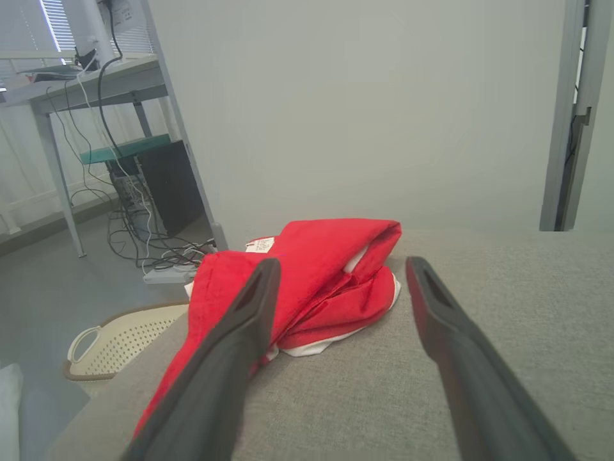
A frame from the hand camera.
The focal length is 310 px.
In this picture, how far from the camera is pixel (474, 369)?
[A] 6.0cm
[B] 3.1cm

A

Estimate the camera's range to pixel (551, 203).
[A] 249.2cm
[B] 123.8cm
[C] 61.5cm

C

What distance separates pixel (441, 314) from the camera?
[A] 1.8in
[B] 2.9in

B

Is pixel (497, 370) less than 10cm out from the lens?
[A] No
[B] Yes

B

